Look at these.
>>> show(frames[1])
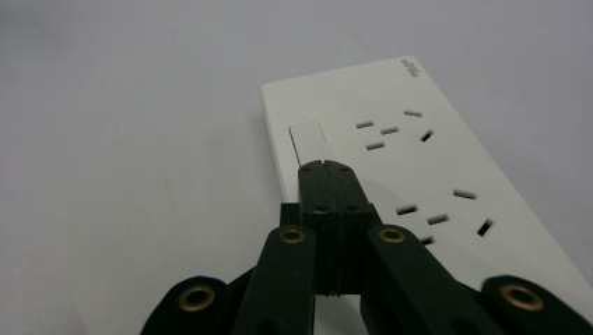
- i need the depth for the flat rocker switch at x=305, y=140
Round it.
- 13 cm
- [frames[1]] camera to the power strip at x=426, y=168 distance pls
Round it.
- 12 cm
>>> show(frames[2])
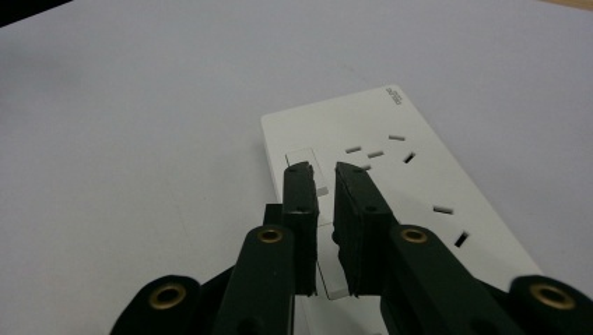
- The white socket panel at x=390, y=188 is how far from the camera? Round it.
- 13 cm
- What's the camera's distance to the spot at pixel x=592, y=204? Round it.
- 15 cm
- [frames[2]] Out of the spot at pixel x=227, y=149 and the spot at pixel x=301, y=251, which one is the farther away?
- the spot at pixel x=227, y=149
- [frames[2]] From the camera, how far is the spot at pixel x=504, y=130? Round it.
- 18 cm
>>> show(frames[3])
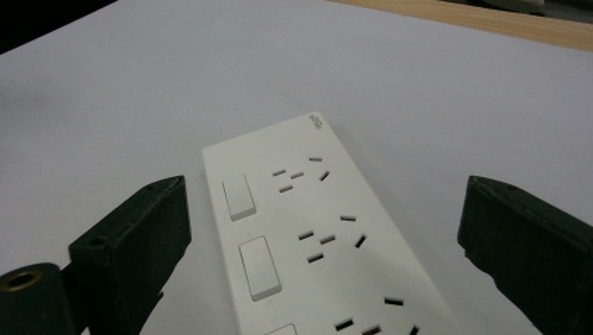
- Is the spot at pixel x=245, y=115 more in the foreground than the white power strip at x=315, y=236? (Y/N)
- N
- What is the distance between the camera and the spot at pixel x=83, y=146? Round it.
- 25 cm
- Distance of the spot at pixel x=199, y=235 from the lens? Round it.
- 19 cm
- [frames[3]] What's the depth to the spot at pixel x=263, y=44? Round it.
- 33 cm
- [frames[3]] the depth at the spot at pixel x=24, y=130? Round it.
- 28 cm
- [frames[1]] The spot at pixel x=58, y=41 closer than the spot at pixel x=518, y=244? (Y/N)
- N
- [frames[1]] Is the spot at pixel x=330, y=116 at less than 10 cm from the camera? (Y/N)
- N
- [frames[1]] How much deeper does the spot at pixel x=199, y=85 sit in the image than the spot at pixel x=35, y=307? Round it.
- 7 cm
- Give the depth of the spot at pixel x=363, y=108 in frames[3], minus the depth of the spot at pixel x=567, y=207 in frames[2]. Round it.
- 10 cm
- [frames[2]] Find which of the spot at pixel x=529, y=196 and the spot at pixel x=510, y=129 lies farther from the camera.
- the spot at pixel x=510, y=129
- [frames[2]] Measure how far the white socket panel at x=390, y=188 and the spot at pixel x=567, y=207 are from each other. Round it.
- 9 cm
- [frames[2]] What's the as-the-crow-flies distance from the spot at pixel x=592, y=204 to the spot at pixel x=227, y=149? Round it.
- 20 cm
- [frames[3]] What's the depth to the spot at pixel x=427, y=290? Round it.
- 13 cm
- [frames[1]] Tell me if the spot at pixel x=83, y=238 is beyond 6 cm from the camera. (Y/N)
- Y
